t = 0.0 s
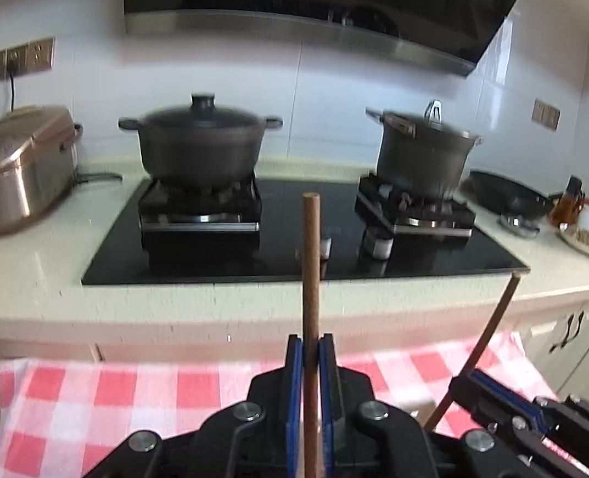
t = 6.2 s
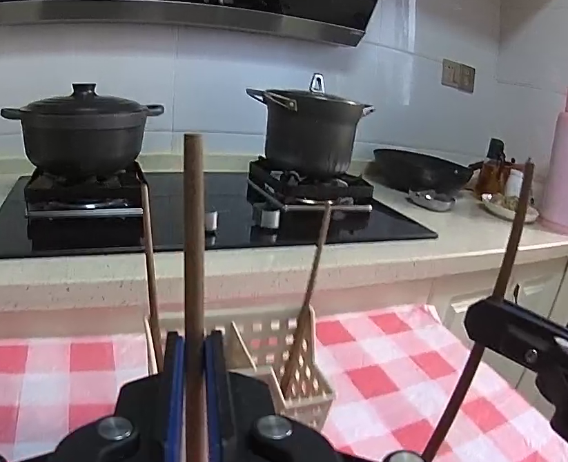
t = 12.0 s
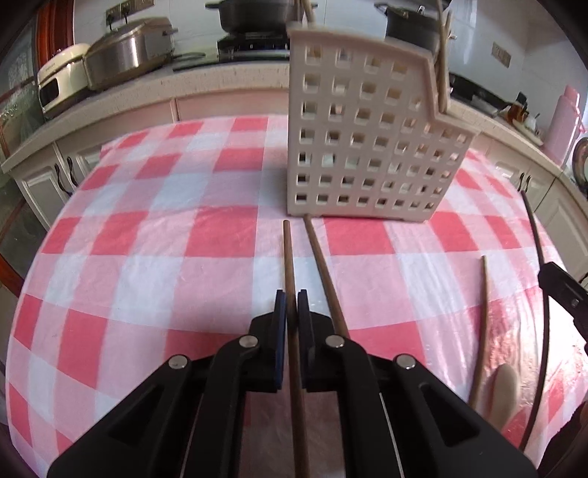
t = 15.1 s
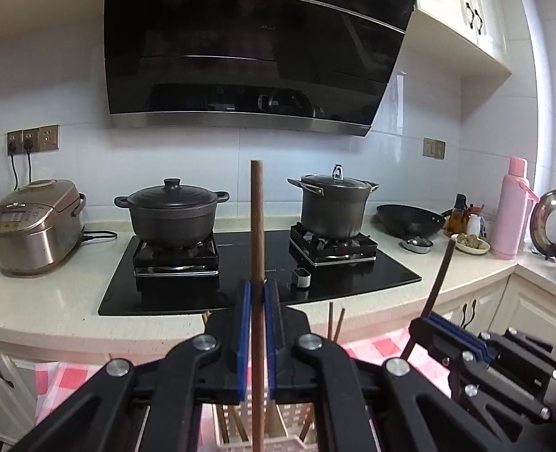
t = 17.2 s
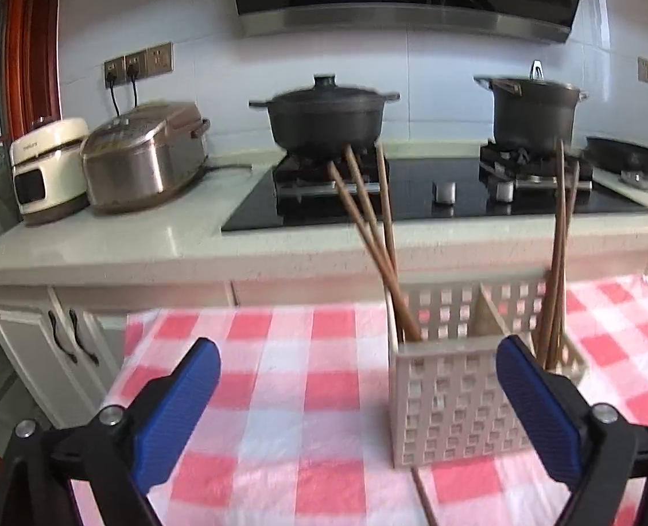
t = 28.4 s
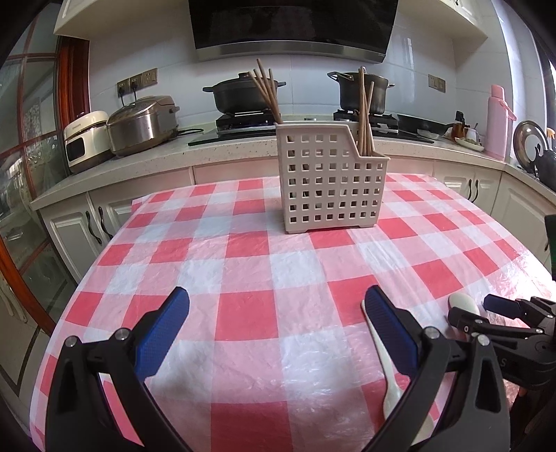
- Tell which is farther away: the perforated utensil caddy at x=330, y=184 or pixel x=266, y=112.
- I think pixel x=266, y=112.
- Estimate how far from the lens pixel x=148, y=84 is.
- 76.4 centimeters from the camera.
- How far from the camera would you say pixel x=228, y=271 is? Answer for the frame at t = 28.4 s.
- Approximately 24.3 centimeters.
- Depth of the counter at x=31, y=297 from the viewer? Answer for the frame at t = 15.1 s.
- That's 45.0 centimeters.
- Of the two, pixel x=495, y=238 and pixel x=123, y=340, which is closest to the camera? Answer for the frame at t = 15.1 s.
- Pixel x=123, y=340 is closer.
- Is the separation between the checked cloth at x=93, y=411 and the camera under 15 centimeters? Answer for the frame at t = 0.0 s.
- Nope.
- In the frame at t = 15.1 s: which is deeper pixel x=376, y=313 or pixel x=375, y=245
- I think pixel x=375, y=245.
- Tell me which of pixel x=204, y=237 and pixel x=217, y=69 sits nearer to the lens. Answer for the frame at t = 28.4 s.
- Pixel x=204, y=237 is closest.
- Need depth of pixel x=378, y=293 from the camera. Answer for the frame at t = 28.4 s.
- It's 10.0 centimeters away.
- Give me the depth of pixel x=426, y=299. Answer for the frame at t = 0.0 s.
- About 45.8 centimeters from the camera.
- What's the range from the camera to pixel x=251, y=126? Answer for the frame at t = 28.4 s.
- Close to 65.0 centimeters.
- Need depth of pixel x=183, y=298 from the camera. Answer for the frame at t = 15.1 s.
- 56.2 centimeters from the camera.
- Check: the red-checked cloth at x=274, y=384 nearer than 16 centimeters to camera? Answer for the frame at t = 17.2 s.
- Nope.
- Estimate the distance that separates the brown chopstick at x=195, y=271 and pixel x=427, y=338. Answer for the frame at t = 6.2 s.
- Looks like 60.0 centimeters.
